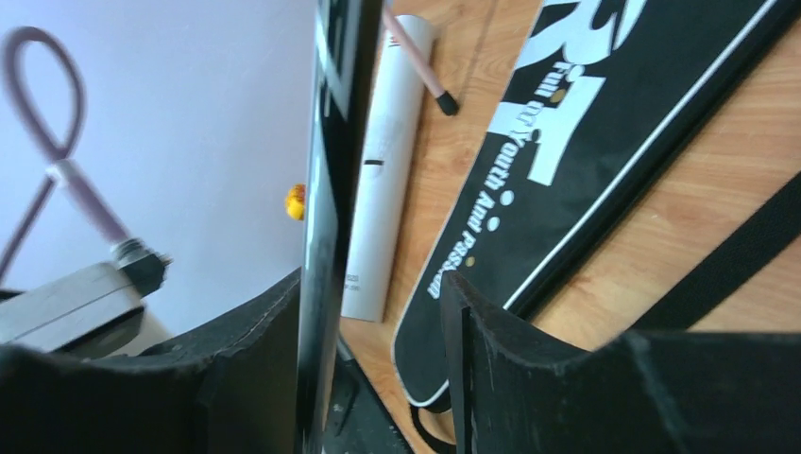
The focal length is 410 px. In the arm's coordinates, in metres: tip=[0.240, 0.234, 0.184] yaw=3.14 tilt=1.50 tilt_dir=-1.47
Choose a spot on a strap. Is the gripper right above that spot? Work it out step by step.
Strap: at (766, 234)
Where the gripper would land: (642, 343)
Gap right in the image ≈ 0.073 m
Gap up in the image ≈ 0.032 m
Image right, in the arm's axes = (cos(yaw), sin(yaw)) = (cos(3.14), sin(3.14)) = (-1.000, 0.002)
Image up, in the arm's axes = (-sin(yaw), cos(yaw)) = (-0.002, -1.000)
Move = gap right · image right + gap up · image up = 0.073 · (-1.000, 0.002) + 0.032 · (-0.002, -1.000) = (-0.073, -0.032) m
New position = tip + move = (0.240, 0.234) + (-0.073, -0.032) = (0.167, 0.202) m
Distance to move = √((-0.073)² + (-0.032)²) = 0.080 m
Lined up (within 0.02 m)? 0.080 ≥ 0.02, so no
